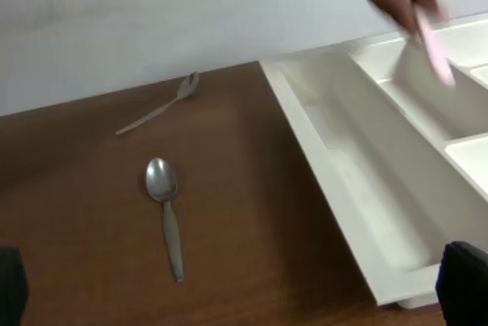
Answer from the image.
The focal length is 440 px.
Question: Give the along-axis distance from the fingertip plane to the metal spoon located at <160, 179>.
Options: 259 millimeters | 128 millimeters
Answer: 259 millimeters

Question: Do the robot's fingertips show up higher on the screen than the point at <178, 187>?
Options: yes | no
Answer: no

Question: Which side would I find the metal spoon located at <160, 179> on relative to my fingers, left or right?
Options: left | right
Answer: left

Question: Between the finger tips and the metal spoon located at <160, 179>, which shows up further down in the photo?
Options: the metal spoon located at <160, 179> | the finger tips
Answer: the finger tips

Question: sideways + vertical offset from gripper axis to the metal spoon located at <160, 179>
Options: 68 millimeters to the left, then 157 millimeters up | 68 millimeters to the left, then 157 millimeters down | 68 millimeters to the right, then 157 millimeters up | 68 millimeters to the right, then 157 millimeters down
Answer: 68 millimeters to the left, then 157 millimeters down

